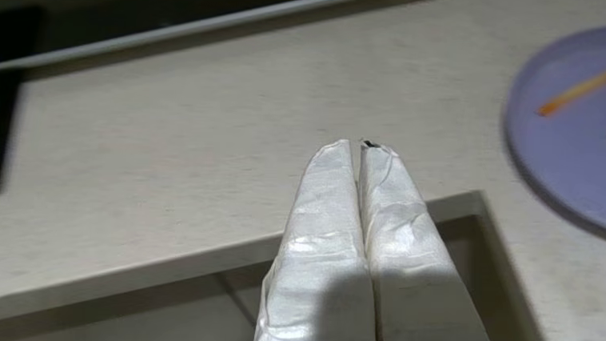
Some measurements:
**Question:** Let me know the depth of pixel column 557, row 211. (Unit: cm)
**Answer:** That's 35.7 cm.

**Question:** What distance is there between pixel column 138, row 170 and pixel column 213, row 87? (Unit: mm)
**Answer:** 98 mm

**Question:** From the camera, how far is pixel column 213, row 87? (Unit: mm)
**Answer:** I'd estimate 461 mm.

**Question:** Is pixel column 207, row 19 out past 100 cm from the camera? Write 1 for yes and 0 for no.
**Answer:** 0

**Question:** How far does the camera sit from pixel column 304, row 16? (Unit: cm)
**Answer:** About 49.1 cm.

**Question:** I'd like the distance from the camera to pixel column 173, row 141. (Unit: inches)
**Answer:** Roughly 17.3 in.

